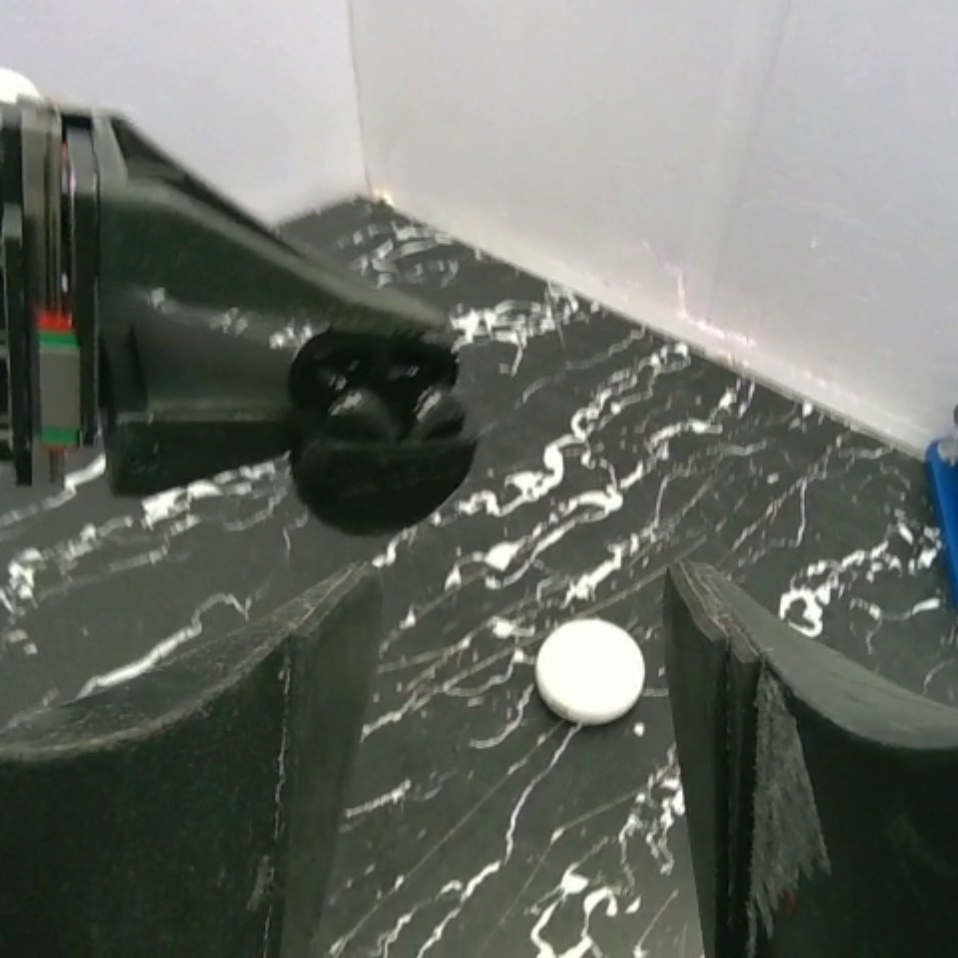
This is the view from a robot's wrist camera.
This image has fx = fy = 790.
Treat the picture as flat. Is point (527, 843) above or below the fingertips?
Below
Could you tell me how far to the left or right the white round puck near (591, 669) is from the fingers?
Right: 0.022 metres
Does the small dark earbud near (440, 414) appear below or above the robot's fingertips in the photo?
Above
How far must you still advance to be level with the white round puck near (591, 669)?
Roughly 0.077 metres
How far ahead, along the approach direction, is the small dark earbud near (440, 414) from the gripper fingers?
Roughly 0.060 metres
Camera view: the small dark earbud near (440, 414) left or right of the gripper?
Left
